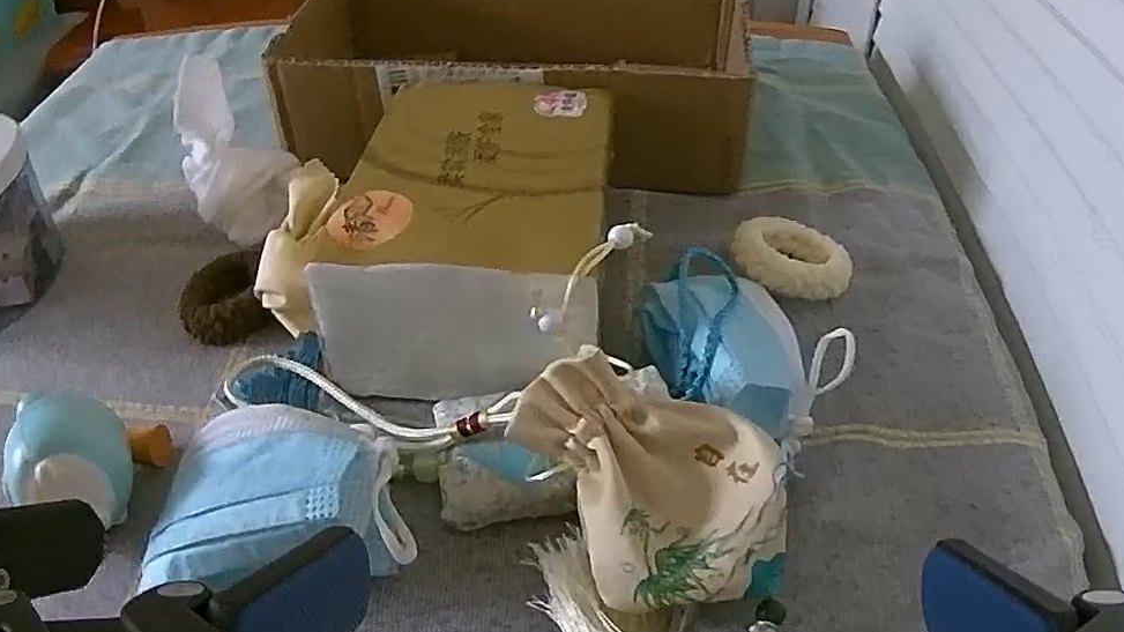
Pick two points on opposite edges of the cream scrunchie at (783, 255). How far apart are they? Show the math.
Real size: about 4.8 cm
Opposite edges: (732, 239), (851, 279)
Size in the image = sqrt((851 - 732)^2 + (279 - 239)^2) = 126 px
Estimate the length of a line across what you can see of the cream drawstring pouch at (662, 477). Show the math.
Real size: about 7.7 cm
Opposite edges: (587, 347), (733, 598)
Size in the image = sqrt((733 - 587)^2 + (598 - 347)^2) = 290 px
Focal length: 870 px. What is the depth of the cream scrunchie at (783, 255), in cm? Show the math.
Depth = focal length * real size / size in the image = 870 * 4.8 / 126 = 33.1 cm
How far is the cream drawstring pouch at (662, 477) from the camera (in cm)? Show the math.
Depth = focal length * real size / size in the image = 870 * 7.7 / 290 = 23.1 cm
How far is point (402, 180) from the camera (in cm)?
28.7
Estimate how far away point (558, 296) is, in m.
0.262
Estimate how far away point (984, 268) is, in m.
0.385
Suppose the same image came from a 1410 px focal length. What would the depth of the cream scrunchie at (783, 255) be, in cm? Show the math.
Depth = focal length * real size / size in the image = 1410 * 4.8 / 126 = 53.7 cm
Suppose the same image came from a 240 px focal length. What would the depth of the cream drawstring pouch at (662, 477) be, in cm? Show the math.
Depth = focal length * real size / size in the image = 240 * 7.7 / 290 = 6.4 cm
